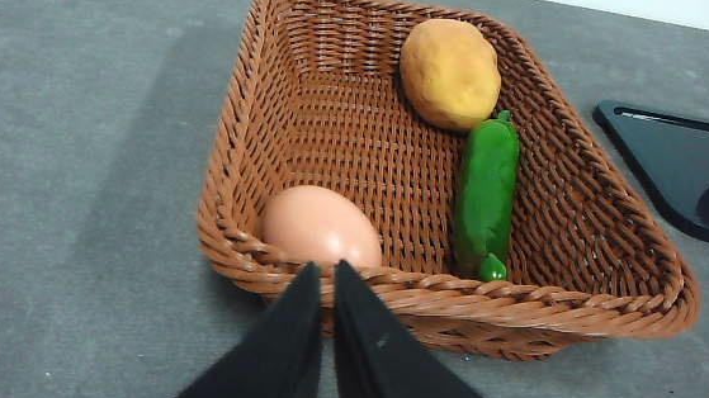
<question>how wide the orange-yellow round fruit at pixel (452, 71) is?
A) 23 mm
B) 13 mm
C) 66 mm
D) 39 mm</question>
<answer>C</answer>
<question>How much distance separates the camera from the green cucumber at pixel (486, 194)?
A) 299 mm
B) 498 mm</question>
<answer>A</answer>
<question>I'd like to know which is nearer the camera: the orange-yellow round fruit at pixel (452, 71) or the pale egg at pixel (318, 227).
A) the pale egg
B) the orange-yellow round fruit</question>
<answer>A</answer>
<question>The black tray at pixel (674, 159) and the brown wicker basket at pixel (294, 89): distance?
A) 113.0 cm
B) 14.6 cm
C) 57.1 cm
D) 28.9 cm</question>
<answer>D</answer>
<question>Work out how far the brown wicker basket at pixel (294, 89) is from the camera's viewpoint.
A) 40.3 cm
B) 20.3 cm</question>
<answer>A</answer>
